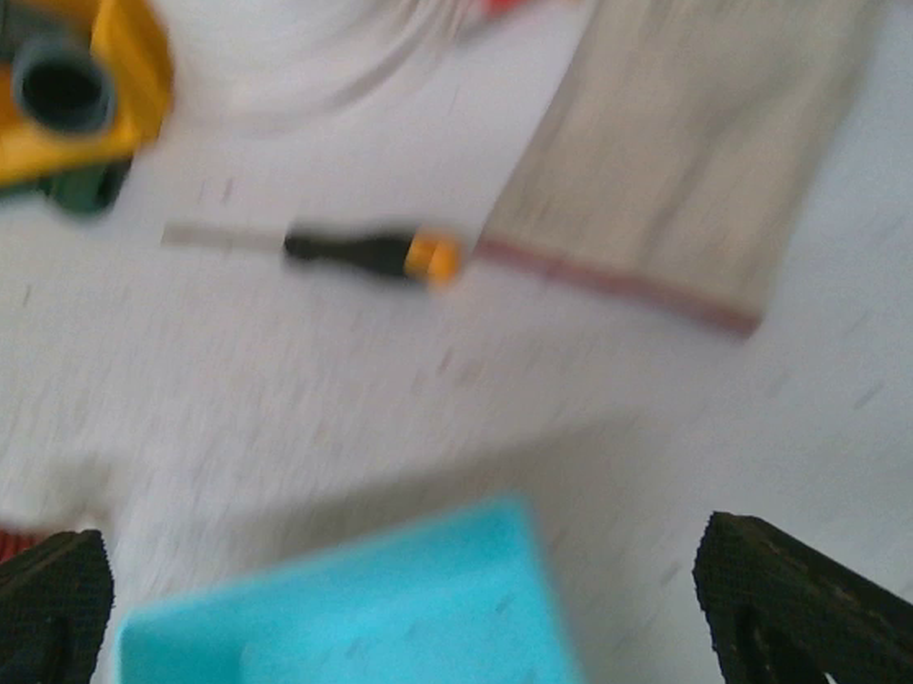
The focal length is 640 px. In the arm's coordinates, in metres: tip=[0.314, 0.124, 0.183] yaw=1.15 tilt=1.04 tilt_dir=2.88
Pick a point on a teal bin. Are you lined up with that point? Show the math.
Teal bin: at (424, 625)
Where the gripper would land, going straight down: (517, 653)
Gap right in the image ≈ -0.034 m
Gap up in the image ≈ 0.011 m
Image right, in the arm's axes = (cos(yaw), sin(yaw)) = (cos(1.15), sin(1.15)) = (0.408, 0.913)
Image up, in the arm's axes = (-sin(yaw), cos(yaw)) = (-0.913, 0.408)
Move = gap right × image right + gap up × image up = -0.034 × (0.408, 0.913) + 0.011 × (-0.913, 0.408) = (-0.024, -0.027) m
New position = tip + move = (0.314, 0.124) + (-0.024, -0.027) = (0.290, 0.097) m
Length of the move = √((-0.024)² + (-0.027)²) = 0.036 m
Lined up (within 0.02 m)? 0.036 ≥ 0.02, so no
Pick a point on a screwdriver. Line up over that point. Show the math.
Screwdriver: at (419, 256)
Where the gripper would land, going straight down: (517, 653)
Gap right in the image ≈ -0.025 m
Gap up in the image ≈ 0.168 m
Image right, in the arm's axes = (cos(yaw), sin(yaw)) = (cos(1.15), sin(1.15)) = (0.408, 0.913)
Image up, in the arm's axes = (-sin(yaw), cos(yaw)) = (-0.913, 0.408)
Move = gap right × image right + gap up × image up = -0.025 × (0.408, 0.913) + 0.168 × (-0.913, 0.408) = (-0.164, 0.046) m
New position = tip + move = (0.314, 0.124) + (-0.164, 0.046) = (0.150, 0.170) m
Length of the move = √((-0.164)² + 0.046²) = 0.170 m
Lined up already (within 0.02 m)? 0.170 ≥ 0.02, so no
